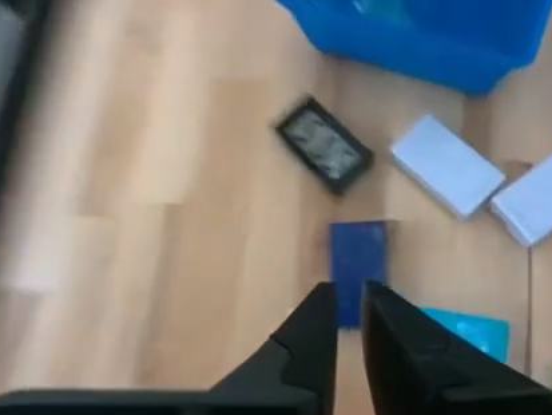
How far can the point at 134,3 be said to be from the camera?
1.147 ft

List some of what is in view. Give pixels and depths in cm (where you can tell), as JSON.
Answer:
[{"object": "teal block", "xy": [467, 332]}, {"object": "dark blue block", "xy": [357, 257], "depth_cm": 24.7}]

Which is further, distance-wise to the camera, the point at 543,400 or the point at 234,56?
the point at 234,56

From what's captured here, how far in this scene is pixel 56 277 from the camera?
301 mm

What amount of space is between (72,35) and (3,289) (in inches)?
7.80

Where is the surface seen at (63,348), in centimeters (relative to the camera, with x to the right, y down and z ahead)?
(-13.6, 9.1, 28.6)

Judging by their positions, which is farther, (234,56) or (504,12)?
(234,56)

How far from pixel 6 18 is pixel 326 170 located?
288 millimetres

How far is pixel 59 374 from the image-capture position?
0.283m

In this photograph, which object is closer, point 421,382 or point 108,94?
point 421,382

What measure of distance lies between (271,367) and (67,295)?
0.273 metres

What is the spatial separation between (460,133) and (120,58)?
0.252m

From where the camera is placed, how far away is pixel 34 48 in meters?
0.350

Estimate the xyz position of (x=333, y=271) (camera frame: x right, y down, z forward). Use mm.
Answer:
(34, 37, 249)

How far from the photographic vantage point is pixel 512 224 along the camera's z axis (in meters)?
0.236

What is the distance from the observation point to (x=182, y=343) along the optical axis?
0.271 m

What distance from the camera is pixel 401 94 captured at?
0.283 m

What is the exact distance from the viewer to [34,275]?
0.306 meters
